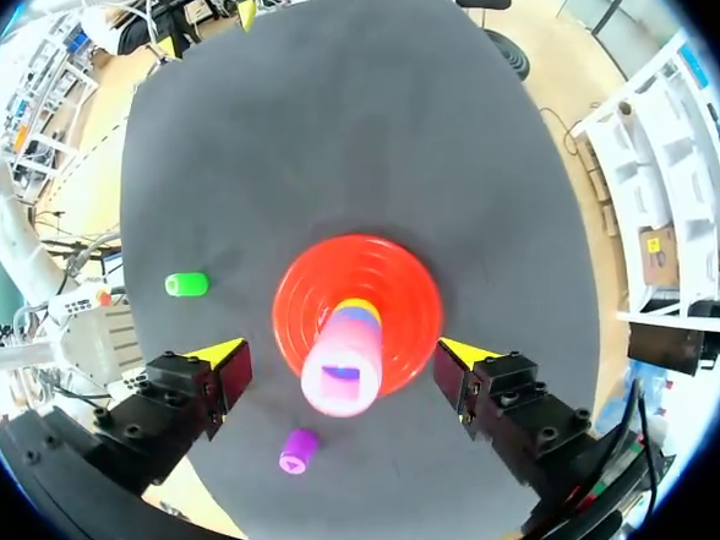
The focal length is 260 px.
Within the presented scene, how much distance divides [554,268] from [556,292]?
2.9 centimetres

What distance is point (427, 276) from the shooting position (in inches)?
9.51

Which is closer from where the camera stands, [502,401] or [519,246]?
[502,401]

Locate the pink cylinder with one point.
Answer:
(339, 377)

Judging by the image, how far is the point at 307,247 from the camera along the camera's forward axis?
268 millimetres

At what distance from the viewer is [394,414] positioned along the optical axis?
261 mm

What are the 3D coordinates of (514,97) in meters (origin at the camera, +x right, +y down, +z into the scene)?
(0.221, -0.236, 0.253)

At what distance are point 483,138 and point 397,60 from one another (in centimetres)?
16.0

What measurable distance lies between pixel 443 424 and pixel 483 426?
0.774 feet

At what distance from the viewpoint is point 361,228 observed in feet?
0.870

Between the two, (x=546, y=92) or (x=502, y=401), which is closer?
(x=502, y=401)

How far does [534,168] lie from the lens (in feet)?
0.829

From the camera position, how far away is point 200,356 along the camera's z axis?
8.2cm

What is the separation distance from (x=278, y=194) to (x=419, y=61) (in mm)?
264

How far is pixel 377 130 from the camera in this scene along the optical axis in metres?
0.265

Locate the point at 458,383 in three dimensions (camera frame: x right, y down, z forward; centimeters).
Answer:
(3.9, 4.6, 9.1)

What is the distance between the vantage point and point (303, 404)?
0.873 ft
